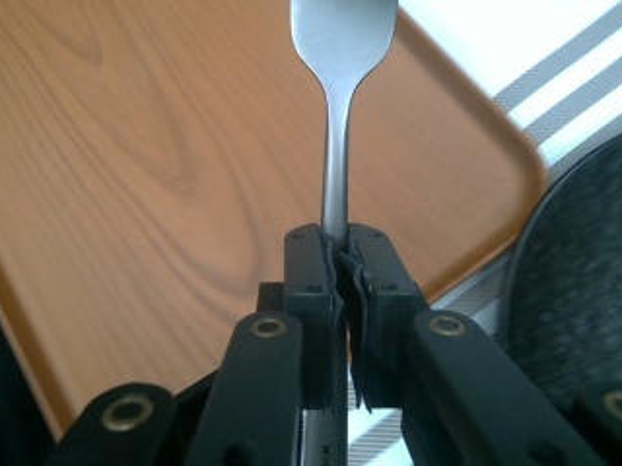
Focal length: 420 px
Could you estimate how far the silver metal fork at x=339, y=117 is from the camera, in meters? About 0.089 m
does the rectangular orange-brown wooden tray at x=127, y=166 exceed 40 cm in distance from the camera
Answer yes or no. No
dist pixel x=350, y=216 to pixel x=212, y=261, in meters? About 0.076 m
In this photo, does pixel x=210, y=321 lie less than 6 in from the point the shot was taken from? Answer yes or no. No
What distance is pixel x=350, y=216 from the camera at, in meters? About 0.217 m
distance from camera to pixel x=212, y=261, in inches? About 8.7 in
